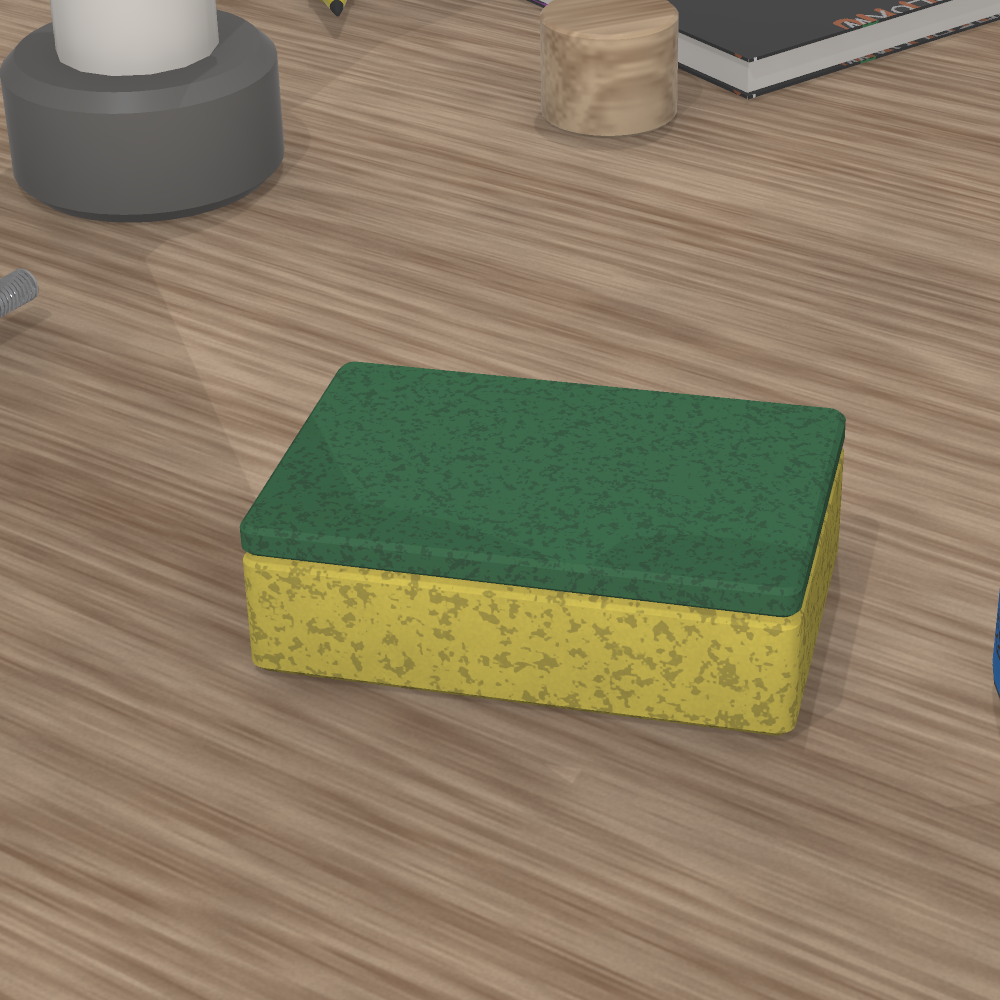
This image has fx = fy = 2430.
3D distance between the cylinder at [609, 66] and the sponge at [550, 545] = 254 mm
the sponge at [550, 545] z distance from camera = 421 mm
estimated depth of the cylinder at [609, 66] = 642 mm
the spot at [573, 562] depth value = 416 mm
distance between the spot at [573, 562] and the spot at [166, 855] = 84 mm
